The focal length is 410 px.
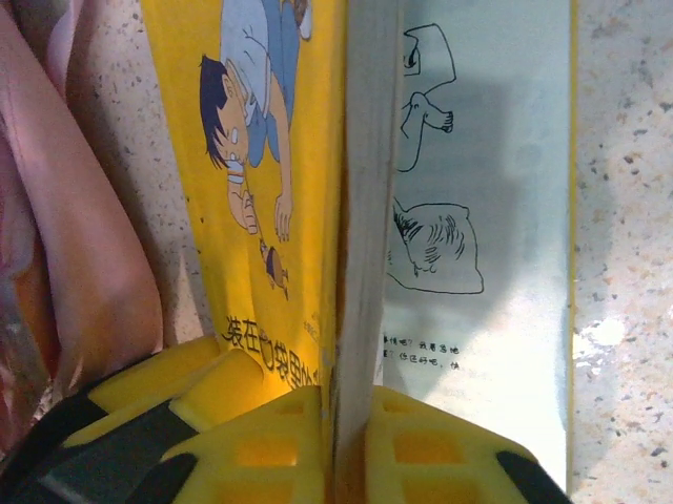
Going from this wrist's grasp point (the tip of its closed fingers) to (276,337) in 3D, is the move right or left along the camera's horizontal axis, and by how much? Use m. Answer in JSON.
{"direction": "left", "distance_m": 0.022}

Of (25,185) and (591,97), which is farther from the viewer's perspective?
(25,185)

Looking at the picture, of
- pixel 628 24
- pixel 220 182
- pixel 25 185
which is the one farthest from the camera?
pixel 25 185

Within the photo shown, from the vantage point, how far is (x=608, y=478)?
0.426 ft

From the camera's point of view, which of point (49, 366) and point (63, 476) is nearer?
point (63, 476)

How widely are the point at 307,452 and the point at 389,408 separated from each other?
0.071ft

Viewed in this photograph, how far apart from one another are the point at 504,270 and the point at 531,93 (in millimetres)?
51

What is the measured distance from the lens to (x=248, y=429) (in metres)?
0.072

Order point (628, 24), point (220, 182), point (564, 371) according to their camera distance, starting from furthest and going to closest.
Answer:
point (220, 182) > point (564, 371) > point (628, 24)

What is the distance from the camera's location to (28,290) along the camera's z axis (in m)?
0.183

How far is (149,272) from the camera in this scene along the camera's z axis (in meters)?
0.204

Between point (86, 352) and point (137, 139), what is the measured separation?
103mm

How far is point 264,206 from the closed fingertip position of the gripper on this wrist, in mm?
63

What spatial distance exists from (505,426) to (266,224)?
0.352 feet

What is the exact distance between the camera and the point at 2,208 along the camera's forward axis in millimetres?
176

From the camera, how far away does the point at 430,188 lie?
13.1cm

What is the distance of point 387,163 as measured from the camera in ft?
0.232

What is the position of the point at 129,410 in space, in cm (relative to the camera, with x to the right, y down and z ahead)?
(-6.6, 4.9, 13.0)

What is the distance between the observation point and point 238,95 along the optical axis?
123mm

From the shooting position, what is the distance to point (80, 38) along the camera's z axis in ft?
0.626

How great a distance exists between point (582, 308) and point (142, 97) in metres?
0.191

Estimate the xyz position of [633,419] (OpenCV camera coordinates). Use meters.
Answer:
(0.088, 0.048, 0.121)

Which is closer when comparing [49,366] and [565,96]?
[565,96]

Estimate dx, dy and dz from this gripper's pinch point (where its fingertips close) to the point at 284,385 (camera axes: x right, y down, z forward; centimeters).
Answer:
(-2.0, 1.0, 4.7)

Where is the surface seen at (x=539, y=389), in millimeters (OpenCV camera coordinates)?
(65, 43, 132)

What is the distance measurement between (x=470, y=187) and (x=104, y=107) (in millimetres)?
177

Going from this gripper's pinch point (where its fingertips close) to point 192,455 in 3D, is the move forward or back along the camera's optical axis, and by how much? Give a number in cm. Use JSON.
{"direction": "back", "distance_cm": 2.9}
